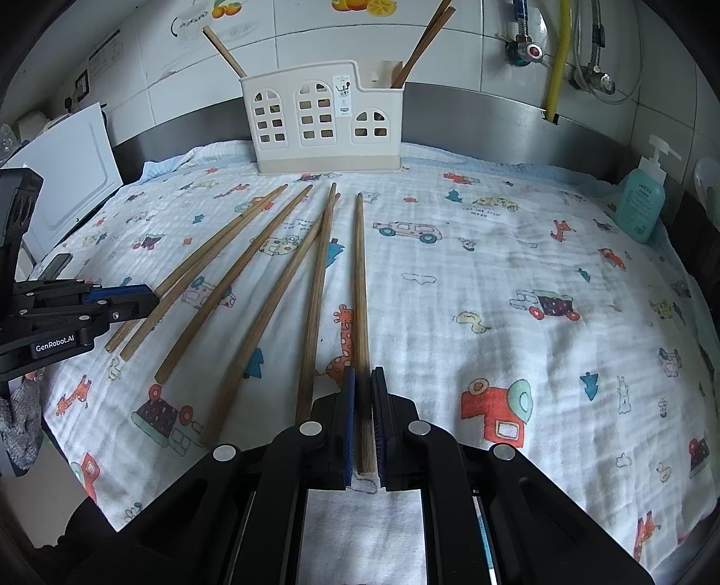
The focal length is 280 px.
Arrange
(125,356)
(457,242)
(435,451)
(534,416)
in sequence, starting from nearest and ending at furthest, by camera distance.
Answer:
(435,451)
(534,416)
(125,356)
(457,242)

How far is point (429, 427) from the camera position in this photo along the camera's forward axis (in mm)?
75

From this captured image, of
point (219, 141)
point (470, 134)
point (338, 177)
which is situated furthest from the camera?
point (219, 141)

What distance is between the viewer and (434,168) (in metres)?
0.316

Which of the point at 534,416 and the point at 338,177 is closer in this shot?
the point at 534,416

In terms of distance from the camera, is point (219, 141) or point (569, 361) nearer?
point (569, 361)

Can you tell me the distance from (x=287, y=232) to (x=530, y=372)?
0.200 metres

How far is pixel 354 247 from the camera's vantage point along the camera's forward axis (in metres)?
0.200

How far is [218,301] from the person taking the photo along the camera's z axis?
167 mm

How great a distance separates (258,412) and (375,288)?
10.0 centimetres

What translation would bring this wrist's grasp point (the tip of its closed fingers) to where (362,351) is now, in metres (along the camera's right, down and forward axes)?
(0.000, -0.014, 0.009)

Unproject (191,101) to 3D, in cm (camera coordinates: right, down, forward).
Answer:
(-33.4, -41.0, 36.0)

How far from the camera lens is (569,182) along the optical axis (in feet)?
1.075

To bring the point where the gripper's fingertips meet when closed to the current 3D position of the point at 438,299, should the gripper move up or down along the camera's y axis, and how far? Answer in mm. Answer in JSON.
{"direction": "up", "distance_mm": 40}

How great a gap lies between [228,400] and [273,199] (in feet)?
0.719

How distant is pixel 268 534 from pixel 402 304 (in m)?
0.138

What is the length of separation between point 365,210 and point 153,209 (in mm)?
305

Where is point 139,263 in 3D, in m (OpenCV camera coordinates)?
(-0.219, -0.043, 0.210)

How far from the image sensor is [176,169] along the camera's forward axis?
424 millimetres

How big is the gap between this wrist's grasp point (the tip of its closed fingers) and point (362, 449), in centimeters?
3.3

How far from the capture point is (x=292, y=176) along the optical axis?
1.017ft

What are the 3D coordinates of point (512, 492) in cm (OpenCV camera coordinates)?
(3.6, 4.4, 4.7)

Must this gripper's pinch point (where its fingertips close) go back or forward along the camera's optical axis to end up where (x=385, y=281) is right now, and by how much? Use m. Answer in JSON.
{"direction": "forward", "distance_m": 0.046}

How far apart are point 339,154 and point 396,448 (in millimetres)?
315

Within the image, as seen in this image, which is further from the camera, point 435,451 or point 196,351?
point 196,351

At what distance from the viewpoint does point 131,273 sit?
0.200m

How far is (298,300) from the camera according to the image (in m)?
0.164
